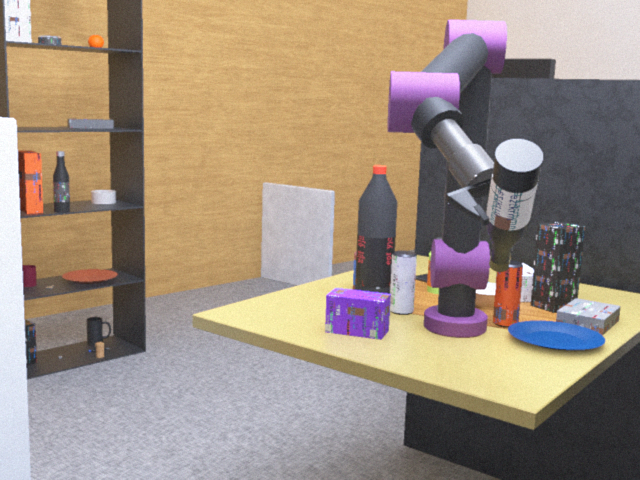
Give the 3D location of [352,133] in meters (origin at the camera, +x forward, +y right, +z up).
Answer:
(5.016, 0.216, 0.706)

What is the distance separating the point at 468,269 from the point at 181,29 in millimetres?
2955

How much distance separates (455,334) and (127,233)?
6.822 feet

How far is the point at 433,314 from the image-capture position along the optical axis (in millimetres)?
1529

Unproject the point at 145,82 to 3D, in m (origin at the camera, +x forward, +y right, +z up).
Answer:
(3.897, -0.899, 0.812)

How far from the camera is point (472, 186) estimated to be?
109.0cm

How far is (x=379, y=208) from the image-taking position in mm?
1669

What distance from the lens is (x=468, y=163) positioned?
43.12 inches

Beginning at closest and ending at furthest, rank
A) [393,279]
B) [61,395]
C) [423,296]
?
[393,279], [423,296], [61,395]

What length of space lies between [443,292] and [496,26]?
52.3cm

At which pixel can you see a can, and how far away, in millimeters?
(403, 282), 1624 millimeters

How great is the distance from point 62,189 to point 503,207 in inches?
88.57

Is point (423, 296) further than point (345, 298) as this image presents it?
Yes

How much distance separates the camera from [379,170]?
1683 mm

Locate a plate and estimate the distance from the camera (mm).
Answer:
[556,335], 1520 mm

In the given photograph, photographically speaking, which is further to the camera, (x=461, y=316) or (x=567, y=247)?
(x=567, y=247)

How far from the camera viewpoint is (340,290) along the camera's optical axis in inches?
60.15

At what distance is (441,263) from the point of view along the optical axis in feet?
4.870

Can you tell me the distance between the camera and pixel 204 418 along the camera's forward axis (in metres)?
2.605
